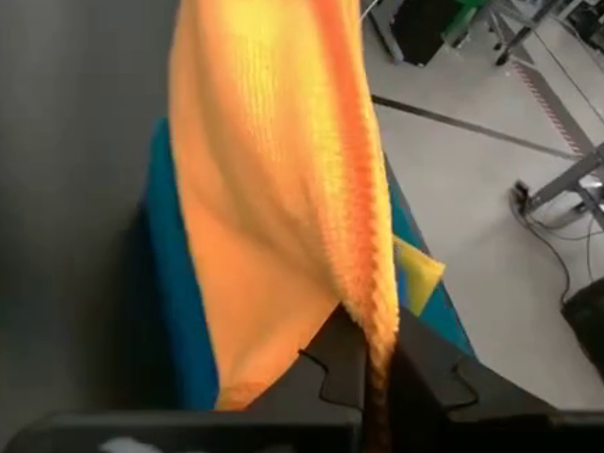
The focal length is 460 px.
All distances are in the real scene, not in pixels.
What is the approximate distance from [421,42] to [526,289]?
4.909ft

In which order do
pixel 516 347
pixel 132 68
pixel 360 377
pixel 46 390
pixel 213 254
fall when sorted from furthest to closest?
pixel 516 347 → pixel 132 68 → pixel 46 390 → pixel 213 254 → pixel 360 377

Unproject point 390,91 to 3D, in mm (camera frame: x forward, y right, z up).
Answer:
(2285, 448, 677)

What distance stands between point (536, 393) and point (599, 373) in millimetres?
541

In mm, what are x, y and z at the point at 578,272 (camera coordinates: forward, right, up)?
(2377, 1500, -251)

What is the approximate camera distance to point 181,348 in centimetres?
25.5

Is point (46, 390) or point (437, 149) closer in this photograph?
point (46, 390)

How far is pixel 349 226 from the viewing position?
95 millimetres

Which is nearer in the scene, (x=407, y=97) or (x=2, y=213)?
(x=2, y=213)

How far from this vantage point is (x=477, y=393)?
0.060m

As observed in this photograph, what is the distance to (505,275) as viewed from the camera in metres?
2.044

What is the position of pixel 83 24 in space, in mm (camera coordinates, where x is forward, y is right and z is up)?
(367, -172, 159)

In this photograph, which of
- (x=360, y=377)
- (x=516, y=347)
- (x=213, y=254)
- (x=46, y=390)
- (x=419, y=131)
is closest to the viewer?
(x=360, y=377)

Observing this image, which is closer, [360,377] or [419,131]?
[360,377]

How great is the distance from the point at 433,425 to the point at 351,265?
1.48 inches

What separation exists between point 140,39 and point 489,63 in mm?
3403

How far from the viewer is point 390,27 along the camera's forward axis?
8.525 feet

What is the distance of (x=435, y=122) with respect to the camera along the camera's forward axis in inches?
95.65

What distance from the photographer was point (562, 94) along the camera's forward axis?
3507mm

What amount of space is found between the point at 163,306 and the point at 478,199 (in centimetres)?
222.4

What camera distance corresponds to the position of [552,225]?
2.527 meters

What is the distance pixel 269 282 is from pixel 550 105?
13.067 feet

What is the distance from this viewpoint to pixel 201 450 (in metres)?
0.036
